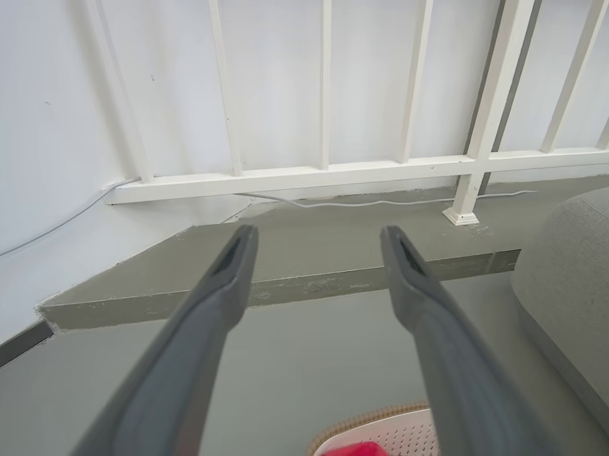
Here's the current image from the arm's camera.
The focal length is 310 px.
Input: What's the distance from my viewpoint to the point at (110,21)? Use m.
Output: 0.52 meters
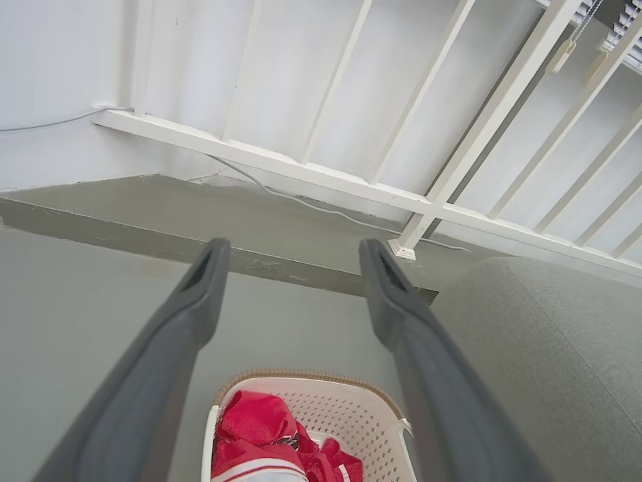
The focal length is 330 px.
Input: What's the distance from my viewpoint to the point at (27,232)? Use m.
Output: 0.62 meters
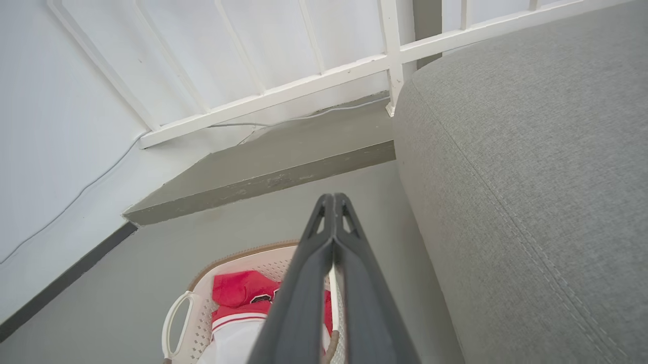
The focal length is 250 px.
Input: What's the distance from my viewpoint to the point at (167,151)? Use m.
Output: 0.90 meters
